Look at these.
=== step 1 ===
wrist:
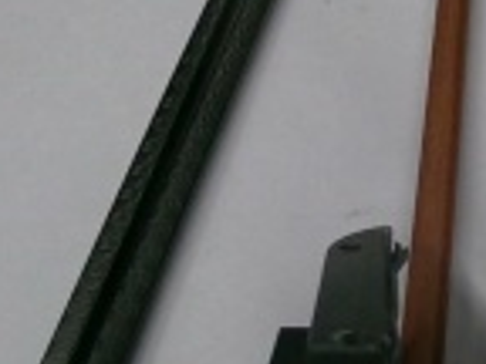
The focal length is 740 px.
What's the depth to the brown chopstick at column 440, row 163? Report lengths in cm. Close to 12.6 centimetres.
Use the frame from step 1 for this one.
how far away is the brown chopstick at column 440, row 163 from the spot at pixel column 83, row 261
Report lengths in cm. That's roughly 6.7 centimetres.
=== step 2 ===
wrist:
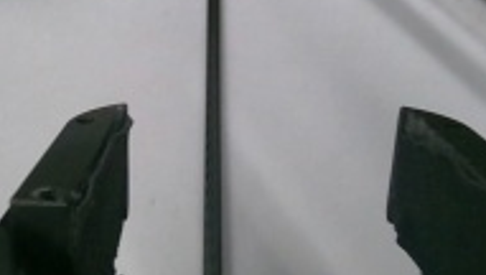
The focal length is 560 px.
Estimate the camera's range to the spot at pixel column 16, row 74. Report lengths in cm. Approximately 19.2 centimetres.
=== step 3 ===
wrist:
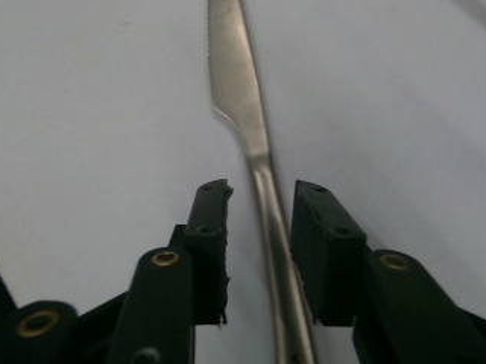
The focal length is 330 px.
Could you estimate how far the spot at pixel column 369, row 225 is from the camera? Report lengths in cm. 13.2 centimetres or so.
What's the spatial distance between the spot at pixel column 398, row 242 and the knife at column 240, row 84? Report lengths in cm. ~9.3 centimetres
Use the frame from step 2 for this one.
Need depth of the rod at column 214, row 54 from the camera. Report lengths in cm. Close to 18.9 centimetres.
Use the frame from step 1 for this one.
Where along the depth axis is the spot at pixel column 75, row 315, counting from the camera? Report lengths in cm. I'd say 13.3 centimetres.
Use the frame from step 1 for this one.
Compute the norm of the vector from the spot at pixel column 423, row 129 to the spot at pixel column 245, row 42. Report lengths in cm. It comes to 4.1 centimetres.
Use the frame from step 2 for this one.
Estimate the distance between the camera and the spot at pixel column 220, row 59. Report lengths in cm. The depth is 18.8 centimetres.
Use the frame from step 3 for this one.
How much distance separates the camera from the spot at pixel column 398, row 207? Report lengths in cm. About 13.4 centimetres.
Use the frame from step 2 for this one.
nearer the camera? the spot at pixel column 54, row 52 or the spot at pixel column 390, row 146 The nearer one is the spot at pixel column 390, row 146.
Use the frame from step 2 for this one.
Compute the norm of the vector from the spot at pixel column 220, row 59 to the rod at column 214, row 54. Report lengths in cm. Straight line: 0.3 centimetres.
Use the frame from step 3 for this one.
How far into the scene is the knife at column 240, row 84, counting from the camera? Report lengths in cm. The camera is 15.0 centimetres from the knife at column 240, row 84.
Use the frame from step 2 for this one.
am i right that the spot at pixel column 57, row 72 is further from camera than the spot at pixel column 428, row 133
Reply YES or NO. YES.
